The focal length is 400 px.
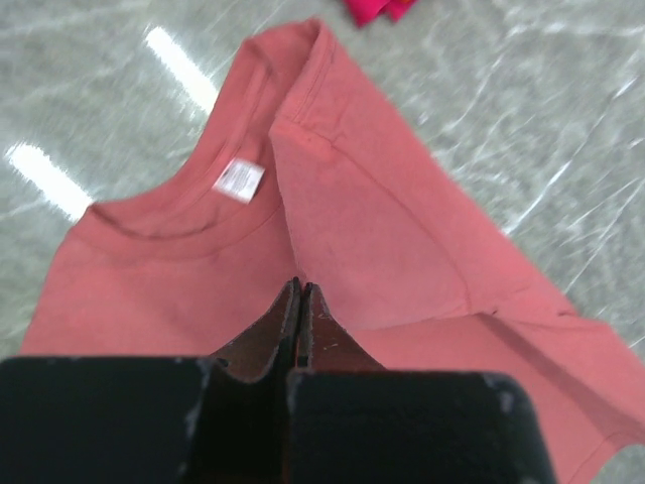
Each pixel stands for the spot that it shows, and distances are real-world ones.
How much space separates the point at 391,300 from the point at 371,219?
0.068 m

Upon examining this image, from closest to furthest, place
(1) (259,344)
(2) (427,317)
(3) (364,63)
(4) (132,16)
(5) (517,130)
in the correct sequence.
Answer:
(1) (259,344)
(4) (132,16)
(3) (364,63)
(2) (427,317)
(5) (517,130)

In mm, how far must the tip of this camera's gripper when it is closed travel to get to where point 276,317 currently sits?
44

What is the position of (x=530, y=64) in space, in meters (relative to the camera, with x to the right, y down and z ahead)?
(0.192, -0.165, 0.358)

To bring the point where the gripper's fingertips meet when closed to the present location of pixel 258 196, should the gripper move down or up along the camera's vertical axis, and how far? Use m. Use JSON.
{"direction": "up", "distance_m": 0.056}

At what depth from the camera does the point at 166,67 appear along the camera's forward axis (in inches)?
10.83

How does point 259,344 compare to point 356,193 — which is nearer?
point 259,344

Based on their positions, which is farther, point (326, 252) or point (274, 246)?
point (274, 246)

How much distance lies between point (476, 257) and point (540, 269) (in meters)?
0.119

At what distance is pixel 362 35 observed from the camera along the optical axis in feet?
1.015

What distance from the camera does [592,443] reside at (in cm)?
48.8

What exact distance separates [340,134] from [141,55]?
148 mm

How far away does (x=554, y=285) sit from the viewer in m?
0.422

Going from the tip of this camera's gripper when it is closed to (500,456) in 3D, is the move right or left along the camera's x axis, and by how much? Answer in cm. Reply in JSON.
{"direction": "right", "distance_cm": 1.9}

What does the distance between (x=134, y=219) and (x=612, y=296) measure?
0.509 meters

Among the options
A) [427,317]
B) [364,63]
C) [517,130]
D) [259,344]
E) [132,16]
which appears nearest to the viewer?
[259,344]

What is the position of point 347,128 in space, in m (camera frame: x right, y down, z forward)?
(0.020, -0.087, 0.297)

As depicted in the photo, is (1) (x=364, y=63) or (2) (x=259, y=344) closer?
(2) (x=259, y=344)

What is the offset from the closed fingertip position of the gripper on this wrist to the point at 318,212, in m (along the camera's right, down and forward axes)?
(0.004, -0.041, 0.142)

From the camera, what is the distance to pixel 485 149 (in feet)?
1.191

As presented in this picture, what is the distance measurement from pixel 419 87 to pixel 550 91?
140mm

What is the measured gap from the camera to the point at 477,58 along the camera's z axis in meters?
0.341

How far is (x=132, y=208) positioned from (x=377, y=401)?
0.296 m

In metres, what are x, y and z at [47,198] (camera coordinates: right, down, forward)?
(-0.190, -0.032, 0.271)

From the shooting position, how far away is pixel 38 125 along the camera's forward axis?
10.28 inches

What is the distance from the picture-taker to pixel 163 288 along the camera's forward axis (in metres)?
0.306

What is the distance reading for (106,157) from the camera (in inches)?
10.88
